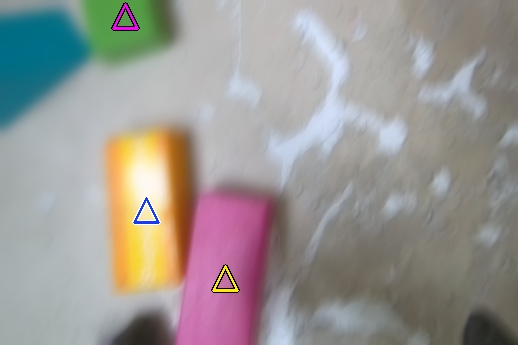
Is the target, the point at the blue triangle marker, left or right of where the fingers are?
To bring the tool in line with the point at the blue triangle marker, nudge it left.

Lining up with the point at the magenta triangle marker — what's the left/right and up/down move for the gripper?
In the plane perpendicular to the gripper's axis, the tool must move to align with the point at the magenta triangle marker by 3.0 in to the left and 2.4 in up.

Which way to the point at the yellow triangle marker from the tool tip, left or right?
Measured against the claw, the point at the yellow triangle marker lies left.

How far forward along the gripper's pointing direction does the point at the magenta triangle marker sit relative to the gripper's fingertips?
The forward offset of the point at the magenta triangle marker from the gripper's fingertips along the gripper's pointing direction is 3.8 in.

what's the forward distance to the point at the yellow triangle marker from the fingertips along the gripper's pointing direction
Along the tool axis, the point at the yellow triangle marker sits beyond the tool tip by 1.4 in.

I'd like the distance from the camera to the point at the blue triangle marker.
In this image, the depth of the point at the blue triangle marker is roughly 5.6 in.

